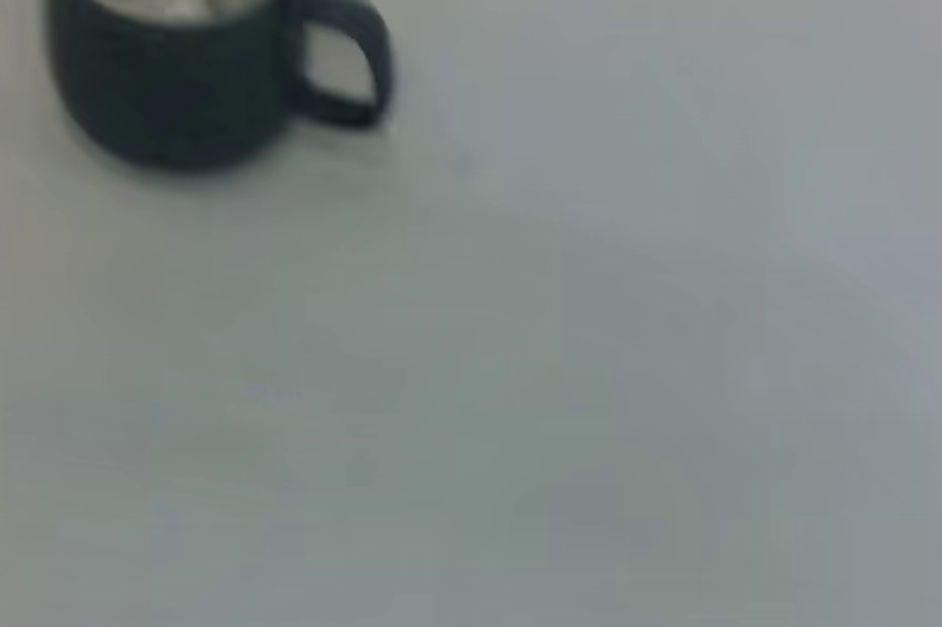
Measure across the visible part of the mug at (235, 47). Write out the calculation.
Physical span ≈ 12.0 cm
Edge pixels: (49, 47), (388, 47)
Span in pixels = 388 − 49 = 339 px
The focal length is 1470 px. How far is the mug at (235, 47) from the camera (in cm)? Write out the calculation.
Depth = focal length × physical span / span in pixels = 1470 × 12.0 / 339 = 52.0 cm
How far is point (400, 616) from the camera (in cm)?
50.4
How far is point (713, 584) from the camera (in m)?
0.523
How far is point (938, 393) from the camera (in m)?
0.564
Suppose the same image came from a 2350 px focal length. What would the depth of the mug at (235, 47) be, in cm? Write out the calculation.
Depth = focal length × physical span / span in pixels = 2350 × 12.0 / 339 = 83.2 cm
